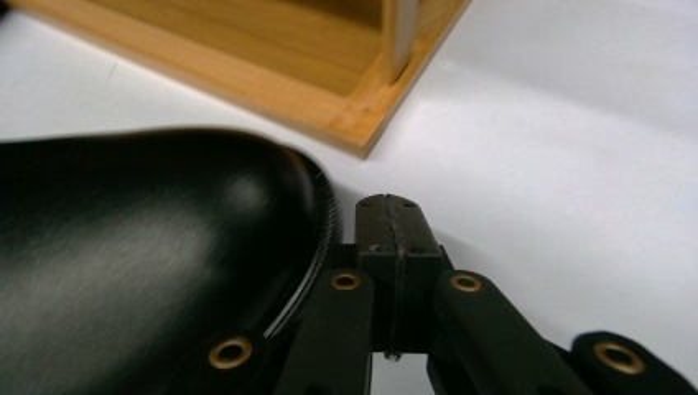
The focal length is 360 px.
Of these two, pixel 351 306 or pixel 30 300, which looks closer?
pixel 351 306

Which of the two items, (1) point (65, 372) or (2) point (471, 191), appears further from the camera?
(2) point (471, 191)

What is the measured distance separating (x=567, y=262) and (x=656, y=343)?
32 mm

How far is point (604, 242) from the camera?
123 millimetres

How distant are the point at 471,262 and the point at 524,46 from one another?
0.116 meters

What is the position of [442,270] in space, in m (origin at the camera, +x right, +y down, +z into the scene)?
(0.020, 0.016, 0.077)

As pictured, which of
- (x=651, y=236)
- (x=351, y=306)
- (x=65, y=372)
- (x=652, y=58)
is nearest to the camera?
(x=351, y=306)

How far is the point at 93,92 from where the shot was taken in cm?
17.9

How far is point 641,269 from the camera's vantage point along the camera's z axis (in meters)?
0.118

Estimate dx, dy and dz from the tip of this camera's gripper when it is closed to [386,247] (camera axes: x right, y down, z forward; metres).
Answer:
(-0.001, 0.004, -0.034)

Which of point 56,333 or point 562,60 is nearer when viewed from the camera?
point 56,333

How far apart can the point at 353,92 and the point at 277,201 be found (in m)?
0.069

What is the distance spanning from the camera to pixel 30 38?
0.675ft

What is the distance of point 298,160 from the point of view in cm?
13.1

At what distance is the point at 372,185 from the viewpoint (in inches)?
5.54

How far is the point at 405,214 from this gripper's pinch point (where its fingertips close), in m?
0.021

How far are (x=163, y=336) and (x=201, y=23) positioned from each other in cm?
17.4

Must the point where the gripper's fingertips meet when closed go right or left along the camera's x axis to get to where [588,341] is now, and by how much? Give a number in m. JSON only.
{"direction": "right", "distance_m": 0.030}

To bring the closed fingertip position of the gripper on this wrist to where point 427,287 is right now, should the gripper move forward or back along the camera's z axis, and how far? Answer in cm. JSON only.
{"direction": "back", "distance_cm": 3.6}

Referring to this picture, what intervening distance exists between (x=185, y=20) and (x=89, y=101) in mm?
68

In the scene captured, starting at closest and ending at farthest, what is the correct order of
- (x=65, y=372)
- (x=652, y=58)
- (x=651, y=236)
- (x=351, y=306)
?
(x=351, y=306) < (x=65, y=372) < (x=651, y=236) < (x=652, y=58)

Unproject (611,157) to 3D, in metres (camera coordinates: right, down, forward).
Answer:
(0.103, -0.016, 0.139)

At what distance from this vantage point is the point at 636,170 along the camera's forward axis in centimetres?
13.6

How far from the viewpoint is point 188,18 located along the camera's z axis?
7.93 inches

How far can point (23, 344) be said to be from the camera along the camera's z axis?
91 millimetres

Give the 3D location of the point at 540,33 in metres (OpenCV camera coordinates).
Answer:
(0.096, -0.081, 0.176)

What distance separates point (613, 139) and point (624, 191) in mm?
25
